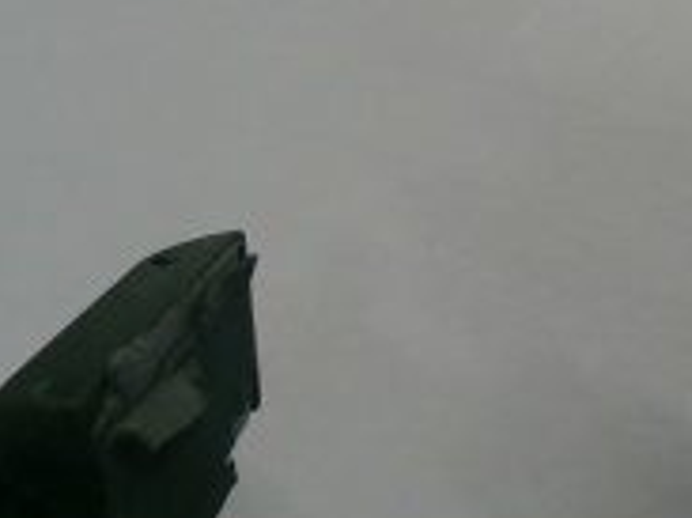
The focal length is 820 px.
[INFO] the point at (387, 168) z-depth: 16 centimetres
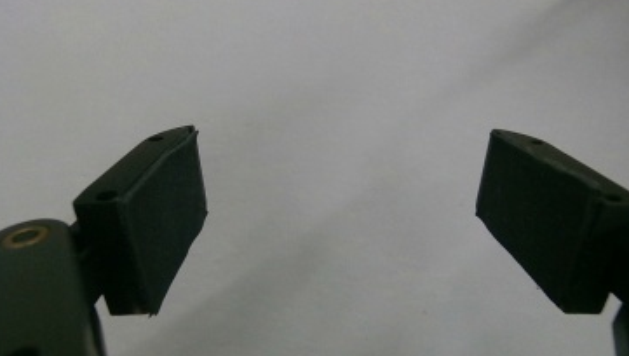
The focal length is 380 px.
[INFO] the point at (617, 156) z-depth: 18 centimetres
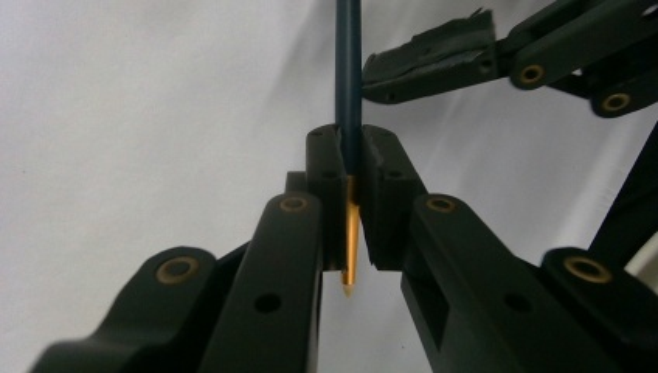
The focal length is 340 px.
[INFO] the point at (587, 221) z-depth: 16 centimetres
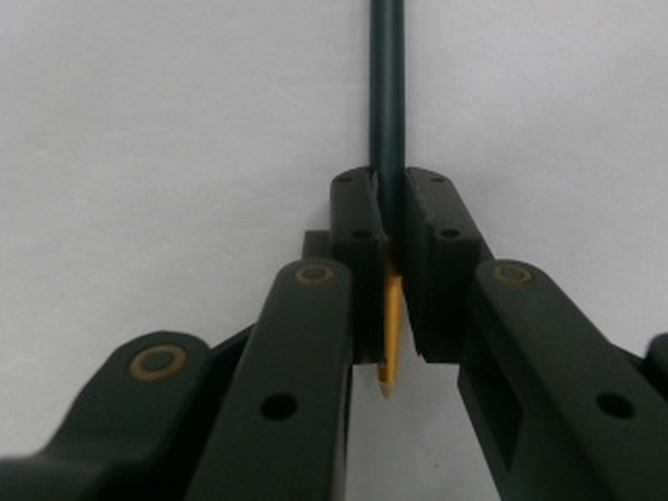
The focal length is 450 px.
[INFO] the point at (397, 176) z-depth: 10 centimetres
